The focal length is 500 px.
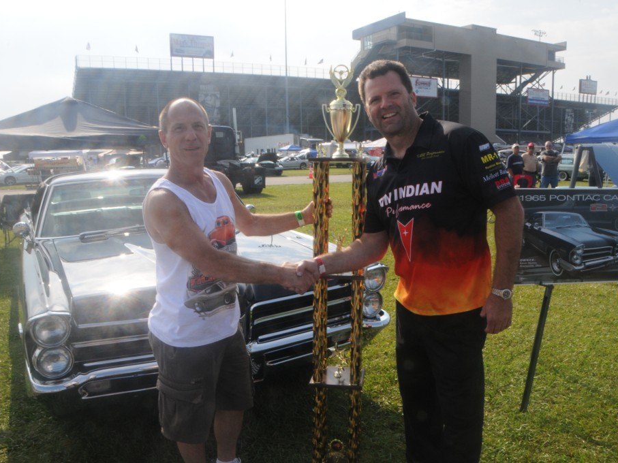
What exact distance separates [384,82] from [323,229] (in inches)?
29.6

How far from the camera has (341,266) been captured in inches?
93.0

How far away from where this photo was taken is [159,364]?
2.16 m

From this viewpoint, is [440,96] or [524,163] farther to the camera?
[440,96]

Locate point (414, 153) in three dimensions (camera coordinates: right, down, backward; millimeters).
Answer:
(461, -340, -2155)

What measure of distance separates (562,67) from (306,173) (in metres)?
46.3

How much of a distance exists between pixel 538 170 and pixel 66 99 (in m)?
12.3

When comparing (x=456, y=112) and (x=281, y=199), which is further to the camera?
(x=456, y=112)

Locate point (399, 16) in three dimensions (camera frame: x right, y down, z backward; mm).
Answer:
(8791, -20842, -47928)

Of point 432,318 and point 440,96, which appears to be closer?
point 432,318

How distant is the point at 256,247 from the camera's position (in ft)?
12.8

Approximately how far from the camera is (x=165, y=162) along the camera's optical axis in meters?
14.0

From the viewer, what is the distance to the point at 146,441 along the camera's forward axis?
9.99 feet

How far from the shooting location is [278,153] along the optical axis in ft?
142

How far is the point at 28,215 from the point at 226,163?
1206cm

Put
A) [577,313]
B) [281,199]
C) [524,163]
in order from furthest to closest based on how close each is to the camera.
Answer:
[281,199], [524,163], [577,313]

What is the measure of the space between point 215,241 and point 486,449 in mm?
2040

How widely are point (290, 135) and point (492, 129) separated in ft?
76.5

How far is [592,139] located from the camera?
41.8 ft

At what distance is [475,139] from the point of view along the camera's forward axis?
2.03 m

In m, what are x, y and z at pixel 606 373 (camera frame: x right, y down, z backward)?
(2.24, 1.07, -3.70)

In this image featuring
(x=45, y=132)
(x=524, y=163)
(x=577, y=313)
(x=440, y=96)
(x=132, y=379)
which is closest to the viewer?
(x=132, y=379)

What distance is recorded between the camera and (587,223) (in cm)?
322
